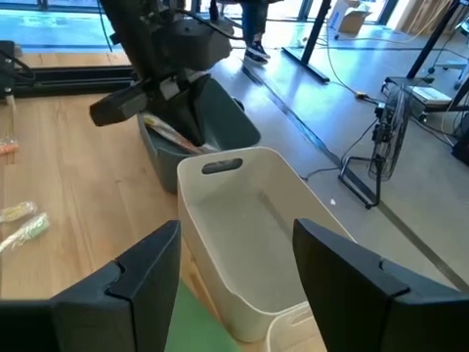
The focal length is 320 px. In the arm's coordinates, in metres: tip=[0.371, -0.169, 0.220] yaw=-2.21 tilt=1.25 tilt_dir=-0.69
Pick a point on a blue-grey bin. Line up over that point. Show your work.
Blue-grey bin: pixel (216, 121)
Going straight down, the gripper lands: below the image
Gap right in the image: about 0.022 m
Gap up in the image: about 0.396 m
Image right, in the arm's axes = (cos(yaw), sin(yaw)) = (cos(-2.21), sin(-2.21)) = (-0.597, -0.803)
Image up, in the arm's axes = (-sin(yaw), cos(yaw)) = (0.803, -0.597)
Move = gap right * image right + gap up * image up = 0.022 * (-0.597, -0.803) + 0.396 * (0.803, -0.597) = (0.305, -0.254) m
Goal = tip + move = (0.371, -0.169) + (0.305, -0.254) = (0.676, -0.423) m
Distance to move = sqrt(0.305^2 + (-0.254)^2) = 0.397 m
Lined up before the move (within 0.02 m)? 0.397 >= 0.02, so no
